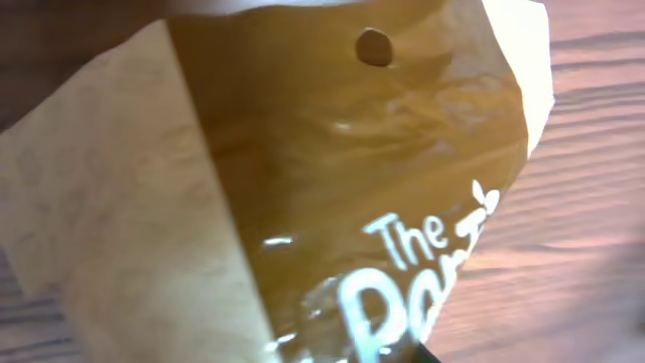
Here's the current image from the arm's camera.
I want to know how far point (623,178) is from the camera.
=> The camera is 0.171 meters from point (623,178).
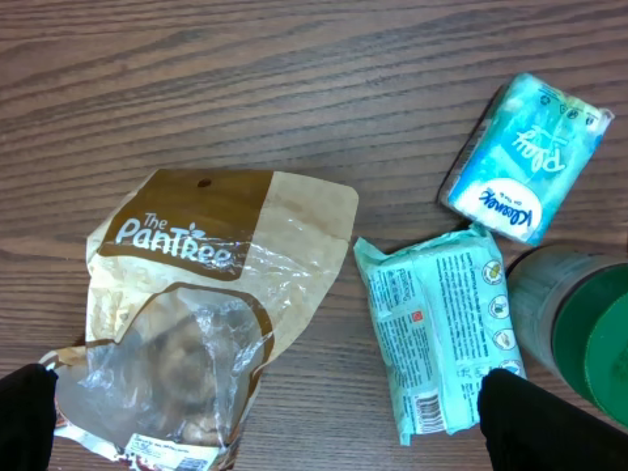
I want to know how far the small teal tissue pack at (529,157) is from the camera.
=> The camera is 0.220 meters from the small teal tissue pack at (529,157).
